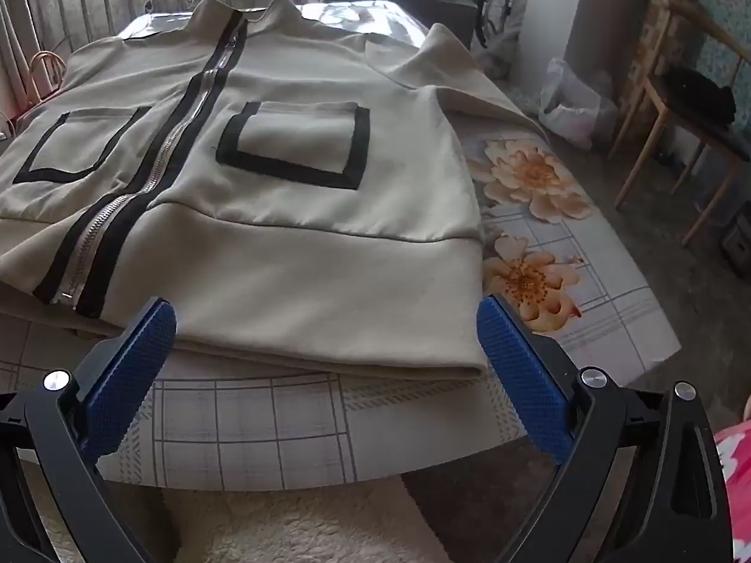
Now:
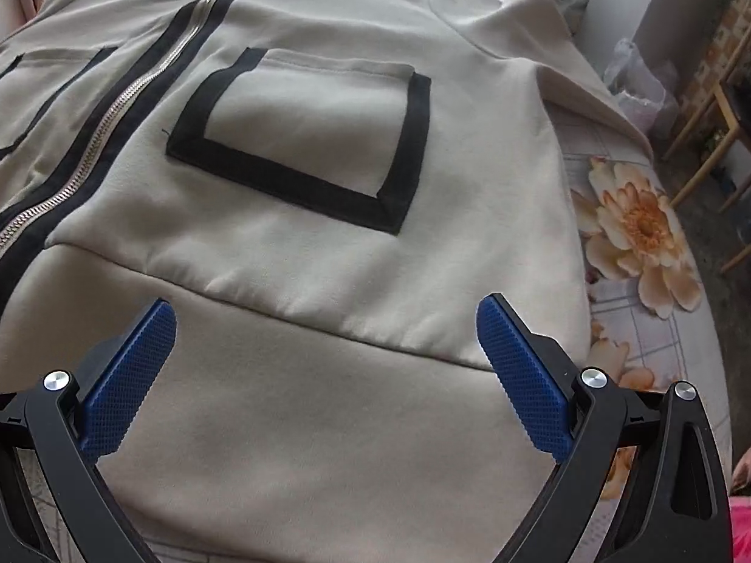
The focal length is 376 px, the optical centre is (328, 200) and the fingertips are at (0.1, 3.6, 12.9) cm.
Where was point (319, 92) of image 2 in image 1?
[300, 123]
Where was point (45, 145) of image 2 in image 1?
[121, 165]
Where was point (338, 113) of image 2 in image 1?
[313, 133]
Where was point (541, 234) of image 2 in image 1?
[444, 178]
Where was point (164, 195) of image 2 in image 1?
[220, 180]
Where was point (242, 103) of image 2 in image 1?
[256, 131]
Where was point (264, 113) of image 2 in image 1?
[269, 136]
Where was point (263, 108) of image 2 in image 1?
[268, 133]
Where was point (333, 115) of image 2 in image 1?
[310, 134]
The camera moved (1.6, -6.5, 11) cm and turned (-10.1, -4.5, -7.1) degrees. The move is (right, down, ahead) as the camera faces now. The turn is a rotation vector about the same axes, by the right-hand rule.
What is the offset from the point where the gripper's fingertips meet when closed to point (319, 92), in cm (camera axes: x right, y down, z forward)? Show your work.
In image 1: (300, 123)
Lens distortion: small
Without the rotation = (300, 123) rotated by (10.1, 4.5, 7.1) degrees = (343, 50)
Parallax in y = 50 - 92 = -42 px
Pixels from centre = 50 - 200 = -150 px
Depth = (focal length * move down - pixels from centre * move ahead) / parallax = (376 * (-6.5) - (-150) * 11) / (-42) = (-2444 - (-1650)) / (-42) = -794 / (-42) = 18.9 cm
Right of the camera = (x - centre x) * depth / focal length = (319 - 328) * 18.9 / 376 = -0.5 cm
Down from the camera = (y - centre y) * depth / focal length = (92 - 200) * 18.9 / 376 = -5.4 cm
From the fingertips = (right, down, depth) - fingertips = (-0.5, -5.4, 18.9) - (0.1, 3.6, 12.9) = (-0.6, -9.0, 6.0) cm
Between the fingers? no
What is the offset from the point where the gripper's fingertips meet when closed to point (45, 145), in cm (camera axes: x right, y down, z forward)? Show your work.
In image 1: (121, 165)
Lens distortion: too large to triangulate
Depth by eye ~ 16.1 cm
Right of the camera ~ -15.5 cm
Down from the camera ~ -3.0 cm
From the fingertips = (right, down, depth) - fingertips = (-15.5, -3.0, 16.1) - (0.1, 3.6, 12.9) = (-15.6, -6.6, 3.2) cm
Between the fingers? no
